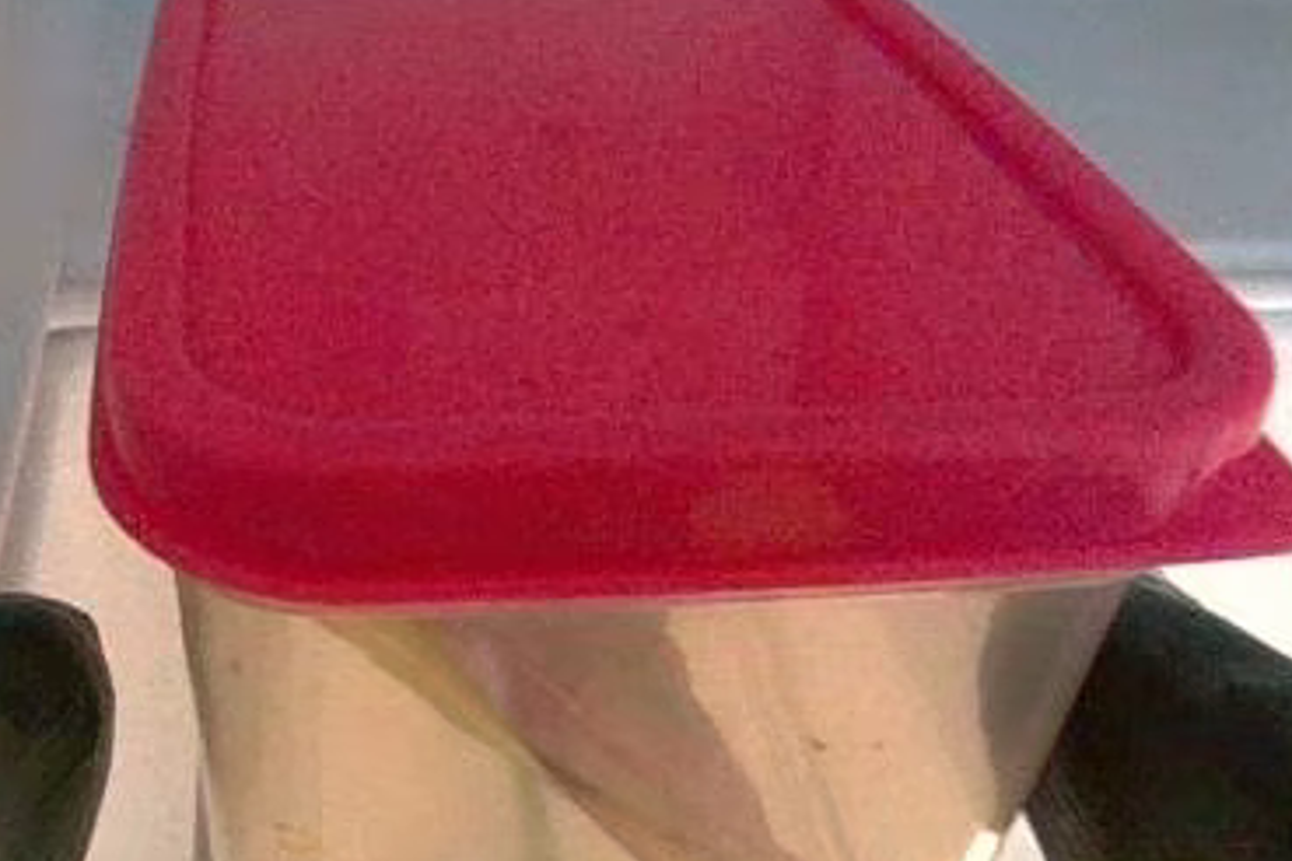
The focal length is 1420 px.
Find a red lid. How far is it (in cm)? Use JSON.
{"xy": [579, 246], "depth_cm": 8.9}
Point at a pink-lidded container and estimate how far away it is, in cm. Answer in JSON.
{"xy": [656, 414], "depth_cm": 7.2}
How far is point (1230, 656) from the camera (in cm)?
8.0
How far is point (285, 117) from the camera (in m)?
0.101
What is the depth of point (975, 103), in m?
0.106
